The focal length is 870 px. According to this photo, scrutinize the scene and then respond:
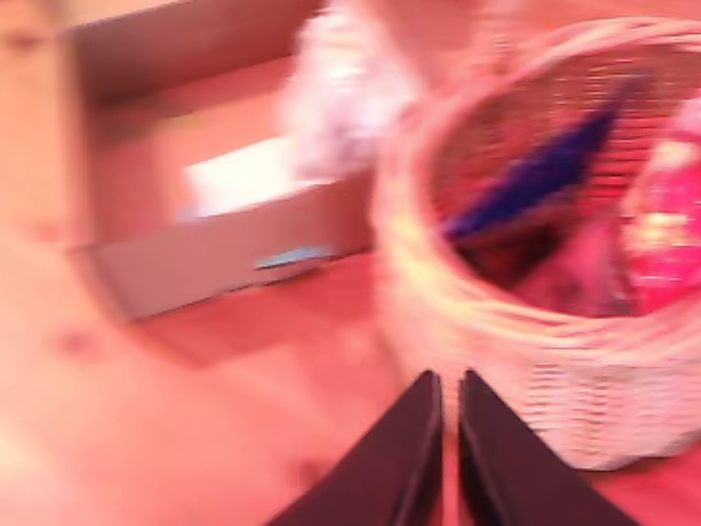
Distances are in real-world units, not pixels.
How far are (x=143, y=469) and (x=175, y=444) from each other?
1.8cm

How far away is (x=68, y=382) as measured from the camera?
0.470m

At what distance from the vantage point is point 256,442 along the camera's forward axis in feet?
1.410

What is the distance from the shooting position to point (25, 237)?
0.543 m

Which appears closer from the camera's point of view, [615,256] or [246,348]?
[615,256]

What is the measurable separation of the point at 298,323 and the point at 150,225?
121 mm

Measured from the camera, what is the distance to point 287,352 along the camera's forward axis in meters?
0.460

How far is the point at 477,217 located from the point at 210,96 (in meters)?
0.289

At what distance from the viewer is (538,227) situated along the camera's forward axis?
42.4 centimetres

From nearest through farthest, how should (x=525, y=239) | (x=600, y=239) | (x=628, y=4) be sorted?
(x=600, y=239), (x=525, y=239), (x=628, y=4)

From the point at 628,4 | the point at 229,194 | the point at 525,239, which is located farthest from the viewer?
the point at 628,4

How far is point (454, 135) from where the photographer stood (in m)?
0.394

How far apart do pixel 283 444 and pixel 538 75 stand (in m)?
0.214

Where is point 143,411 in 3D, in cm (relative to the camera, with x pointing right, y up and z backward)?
(-10.2, -7.4, -45.1)

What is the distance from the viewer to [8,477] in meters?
0.441

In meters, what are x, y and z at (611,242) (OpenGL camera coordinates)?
(0.111, 0.008, -0.362)

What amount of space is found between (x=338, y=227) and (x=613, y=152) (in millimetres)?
155

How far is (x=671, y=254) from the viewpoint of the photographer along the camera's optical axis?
1.022ft

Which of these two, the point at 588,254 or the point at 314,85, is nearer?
the point at 588,254

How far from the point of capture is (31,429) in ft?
1.497

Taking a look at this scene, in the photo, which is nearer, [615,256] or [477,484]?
[477,484]

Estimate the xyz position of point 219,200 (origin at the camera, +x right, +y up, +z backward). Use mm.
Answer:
(-79, 38, -535)

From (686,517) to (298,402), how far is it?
18.8 centimetres
